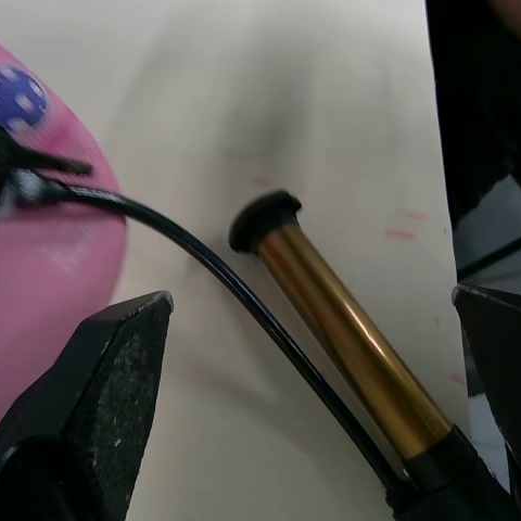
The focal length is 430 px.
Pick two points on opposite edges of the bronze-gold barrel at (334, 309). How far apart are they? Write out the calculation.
Real span ≈ 15.0 cm
Endpoints: (249, 205), (440, 440)
Span in the image = sqrt((440 - 249)^2 + (440 - 205)^2) = 303 px
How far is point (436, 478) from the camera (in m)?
0.181
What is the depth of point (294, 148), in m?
0.315
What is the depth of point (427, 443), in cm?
18.5
